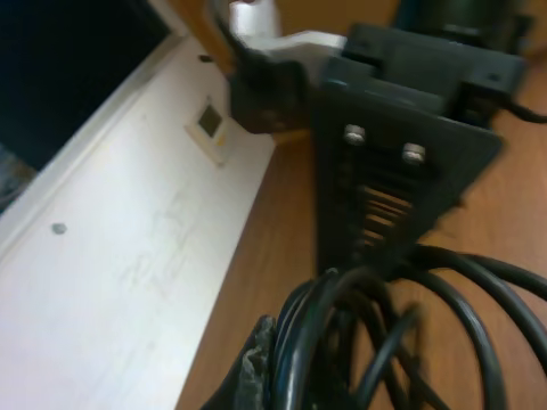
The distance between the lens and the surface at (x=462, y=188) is 11.7 centimetres.
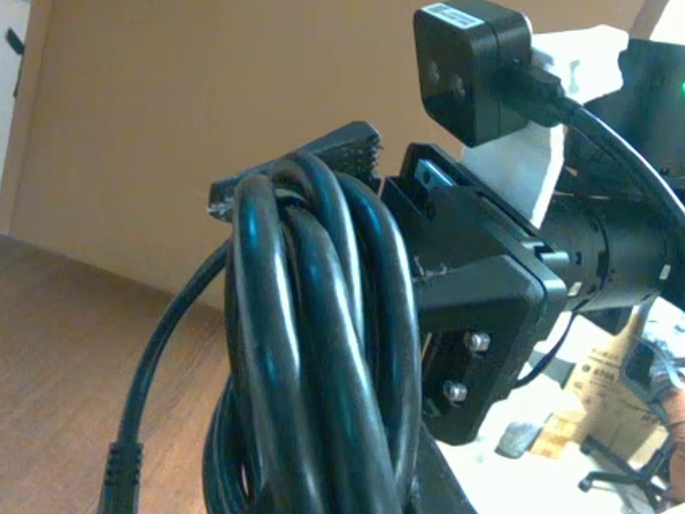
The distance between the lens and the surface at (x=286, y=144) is 83.1 centimetres.
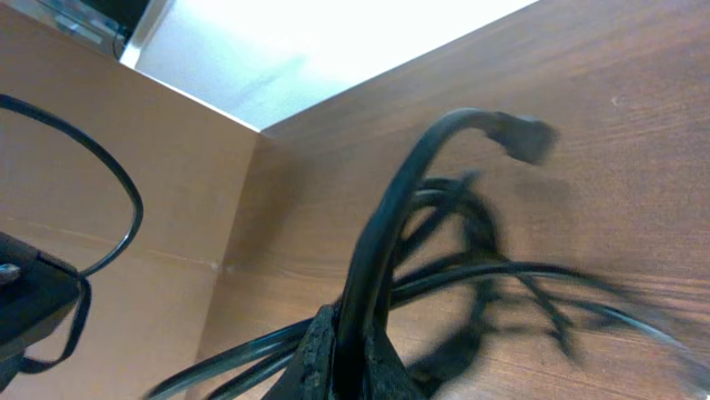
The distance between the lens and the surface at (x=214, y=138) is 101.2 centimetres.
